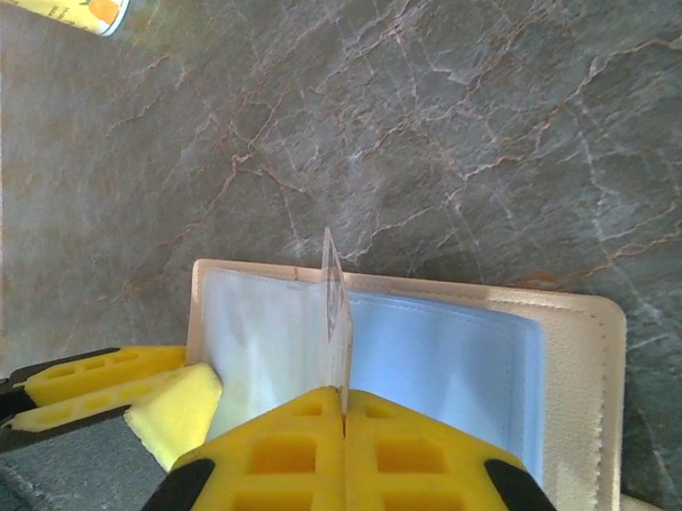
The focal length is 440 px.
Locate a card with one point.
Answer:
(335, 307)

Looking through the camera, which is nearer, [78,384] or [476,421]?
[476,421]

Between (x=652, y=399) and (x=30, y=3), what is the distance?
328 millimetres

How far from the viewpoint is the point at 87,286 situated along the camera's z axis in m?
0.306

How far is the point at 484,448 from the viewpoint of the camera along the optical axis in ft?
0.220

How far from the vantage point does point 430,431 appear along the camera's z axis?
73 millimetres

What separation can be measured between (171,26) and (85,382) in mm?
175

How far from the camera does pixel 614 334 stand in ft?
0.301

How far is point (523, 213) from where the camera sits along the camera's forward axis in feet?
0.344

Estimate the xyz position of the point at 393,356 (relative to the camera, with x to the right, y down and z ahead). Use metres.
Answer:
(0.015, 0.028, 0.124)

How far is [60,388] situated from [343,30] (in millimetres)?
167

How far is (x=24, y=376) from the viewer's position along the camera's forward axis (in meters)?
0.175

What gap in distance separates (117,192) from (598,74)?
0.859 ft

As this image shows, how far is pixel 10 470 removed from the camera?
0.408 feet

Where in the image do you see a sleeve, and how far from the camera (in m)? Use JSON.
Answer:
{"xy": [434, 352], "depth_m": 0.115}

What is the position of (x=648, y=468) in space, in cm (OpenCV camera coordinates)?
(6.3, 4.4, 8.9)

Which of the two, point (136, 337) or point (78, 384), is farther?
point (136, 337)

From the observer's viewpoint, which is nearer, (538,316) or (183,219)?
(538,316)

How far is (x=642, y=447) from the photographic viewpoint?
0.293ft
